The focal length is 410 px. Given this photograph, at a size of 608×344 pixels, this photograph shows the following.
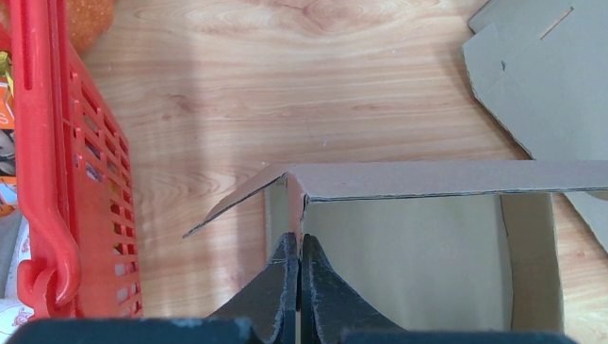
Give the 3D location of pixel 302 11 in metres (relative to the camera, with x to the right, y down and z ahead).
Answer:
(-0.002, -0.165, 0.429)

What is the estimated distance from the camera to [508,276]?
1.335 feet

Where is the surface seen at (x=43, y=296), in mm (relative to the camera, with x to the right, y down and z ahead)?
(-89, 42, 135)

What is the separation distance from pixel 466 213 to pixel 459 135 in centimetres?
8.5

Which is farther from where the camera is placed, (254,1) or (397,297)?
(254,1)

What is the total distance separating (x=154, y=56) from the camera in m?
0.401

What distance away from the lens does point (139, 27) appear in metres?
0.403

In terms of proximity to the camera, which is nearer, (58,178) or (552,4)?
(58,178)

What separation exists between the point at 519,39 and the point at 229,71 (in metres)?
0.320

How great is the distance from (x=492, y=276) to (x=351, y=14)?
30.7cm

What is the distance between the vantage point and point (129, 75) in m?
0.395

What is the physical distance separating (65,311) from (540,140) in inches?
18.22

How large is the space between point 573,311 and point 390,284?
0.699ft

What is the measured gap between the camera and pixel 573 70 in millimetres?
463

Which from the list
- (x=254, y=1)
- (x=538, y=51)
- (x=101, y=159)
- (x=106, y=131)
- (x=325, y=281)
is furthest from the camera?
(x=538, y=51)

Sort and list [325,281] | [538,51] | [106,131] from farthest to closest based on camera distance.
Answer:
[538,51]
[106,131]
[325,281]

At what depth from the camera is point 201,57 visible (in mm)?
408

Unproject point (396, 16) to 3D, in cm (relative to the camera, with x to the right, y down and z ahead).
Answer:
(9.9, -16.6, 44.4)

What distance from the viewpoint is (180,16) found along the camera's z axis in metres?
0.410

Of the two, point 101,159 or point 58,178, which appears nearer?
point 58,178

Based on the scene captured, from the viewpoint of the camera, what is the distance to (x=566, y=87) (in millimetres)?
459

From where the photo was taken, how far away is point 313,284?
0.095 meters

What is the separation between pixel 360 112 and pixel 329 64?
59 mm
